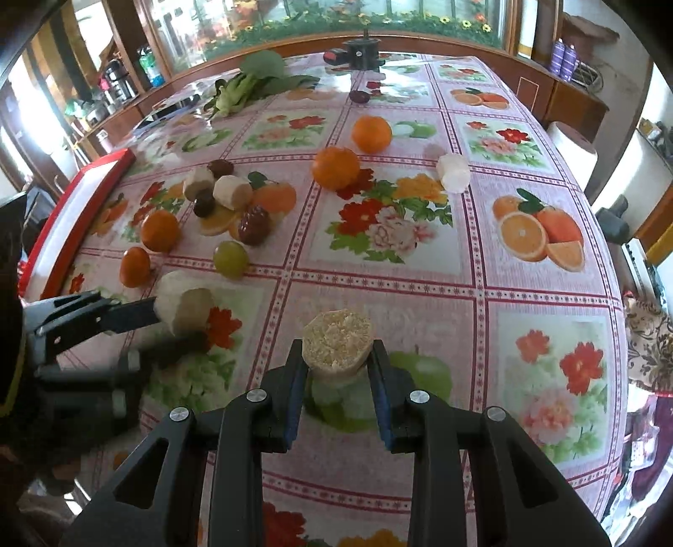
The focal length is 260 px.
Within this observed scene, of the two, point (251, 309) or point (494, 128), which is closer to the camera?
point (251, 309)

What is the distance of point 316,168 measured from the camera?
0.179m

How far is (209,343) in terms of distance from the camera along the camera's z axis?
5.77 inches

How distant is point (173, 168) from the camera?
0.259 meters

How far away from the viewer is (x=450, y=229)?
164 mm

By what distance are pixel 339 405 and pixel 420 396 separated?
5.8 cm

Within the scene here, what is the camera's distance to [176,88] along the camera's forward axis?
3.144 feet

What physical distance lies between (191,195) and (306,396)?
0.631 ft

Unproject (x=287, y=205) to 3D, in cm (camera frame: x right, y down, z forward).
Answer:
(-3.6, -5.9, 19.4)

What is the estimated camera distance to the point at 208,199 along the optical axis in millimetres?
193

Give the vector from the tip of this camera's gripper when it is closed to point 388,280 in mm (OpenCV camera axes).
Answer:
(32, -37, 24)

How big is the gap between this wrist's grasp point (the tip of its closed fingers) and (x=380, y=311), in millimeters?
35

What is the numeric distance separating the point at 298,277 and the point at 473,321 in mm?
109

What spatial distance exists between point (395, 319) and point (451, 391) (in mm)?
51

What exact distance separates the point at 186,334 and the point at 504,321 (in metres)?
0.188

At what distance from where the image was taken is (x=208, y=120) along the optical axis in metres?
0.315

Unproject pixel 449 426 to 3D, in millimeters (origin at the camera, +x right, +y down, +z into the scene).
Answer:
(33, 42, 61)

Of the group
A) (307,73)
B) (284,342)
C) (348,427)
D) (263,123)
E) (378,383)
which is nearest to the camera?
(378,383)

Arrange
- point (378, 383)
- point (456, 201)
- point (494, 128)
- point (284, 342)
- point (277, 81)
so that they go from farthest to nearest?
point (277, 81)
point (494, 128)
point (456, 201)
point (284, 342)
point (378, 383)

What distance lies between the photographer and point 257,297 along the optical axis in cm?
15.9

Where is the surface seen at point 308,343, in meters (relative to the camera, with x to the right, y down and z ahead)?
(-0.010, 0.024, 0.098)

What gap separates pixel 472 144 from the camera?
0.678ft

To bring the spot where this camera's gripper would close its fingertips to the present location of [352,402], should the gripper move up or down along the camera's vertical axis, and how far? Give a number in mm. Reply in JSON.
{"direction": "down", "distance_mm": 26}

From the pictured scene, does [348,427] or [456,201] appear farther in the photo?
[456,201]

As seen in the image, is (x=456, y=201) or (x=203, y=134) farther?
(x=203, y=134)

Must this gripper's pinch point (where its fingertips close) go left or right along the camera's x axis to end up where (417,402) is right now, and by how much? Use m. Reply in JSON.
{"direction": "right", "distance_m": 0.026}

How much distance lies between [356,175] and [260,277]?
100 millimetres
